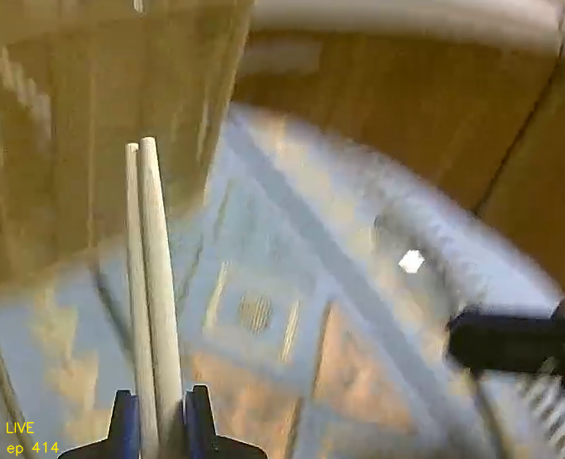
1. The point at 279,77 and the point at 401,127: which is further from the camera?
the point at 401,127
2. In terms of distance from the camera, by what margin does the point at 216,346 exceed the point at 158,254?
0.099 meters
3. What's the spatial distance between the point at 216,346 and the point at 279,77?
0.318 meters
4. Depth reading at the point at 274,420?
0.226 meters
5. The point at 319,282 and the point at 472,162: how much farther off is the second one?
0.610 meters
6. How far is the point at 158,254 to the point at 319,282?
0.160 meters
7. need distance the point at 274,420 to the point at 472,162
0.793 meters
